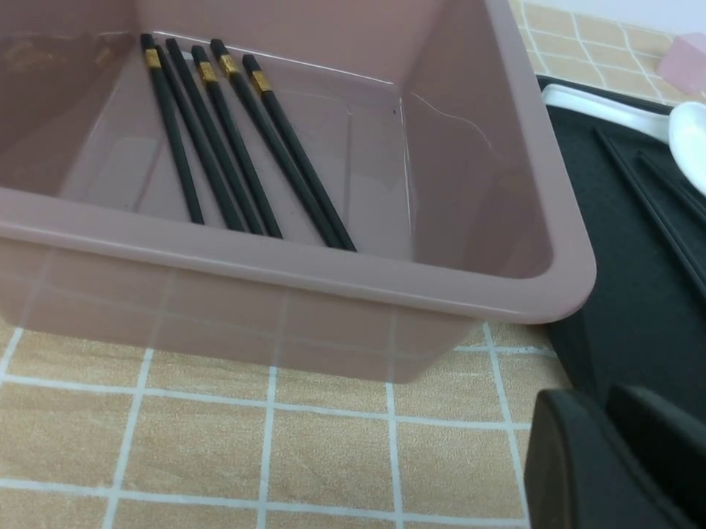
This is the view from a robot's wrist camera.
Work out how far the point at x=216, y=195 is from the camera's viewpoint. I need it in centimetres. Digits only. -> 32.0
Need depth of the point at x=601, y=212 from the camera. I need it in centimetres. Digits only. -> 39.0
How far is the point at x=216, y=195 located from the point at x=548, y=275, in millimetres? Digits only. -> 176
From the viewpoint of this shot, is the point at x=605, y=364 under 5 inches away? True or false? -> false
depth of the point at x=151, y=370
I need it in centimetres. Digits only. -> 24.5
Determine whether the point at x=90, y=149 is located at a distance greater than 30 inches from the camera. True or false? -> false
